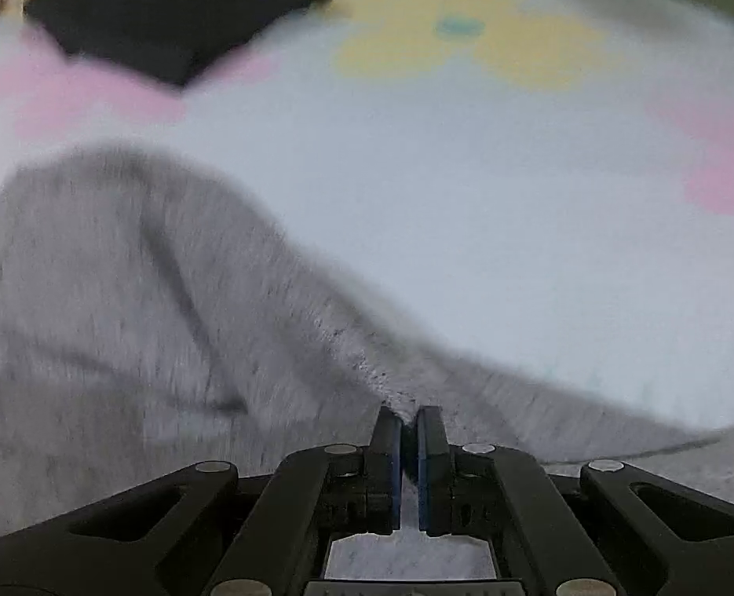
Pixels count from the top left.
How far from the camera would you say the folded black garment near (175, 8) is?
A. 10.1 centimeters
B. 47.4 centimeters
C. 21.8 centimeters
B.

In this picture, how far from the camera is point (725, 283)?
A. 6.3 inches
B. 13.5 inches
B.

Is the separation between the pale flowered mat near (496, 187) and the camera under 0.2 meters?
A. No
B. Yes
A.

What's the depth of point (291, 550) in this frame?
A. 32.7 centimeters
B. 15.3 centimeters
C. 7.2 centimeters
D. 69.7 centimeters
C.

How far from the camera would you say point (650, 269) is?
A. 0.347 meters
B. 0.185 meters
A.

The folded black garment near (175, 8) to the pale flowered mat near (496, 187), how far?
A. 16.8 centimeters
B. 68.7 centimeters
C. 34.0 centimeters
C.

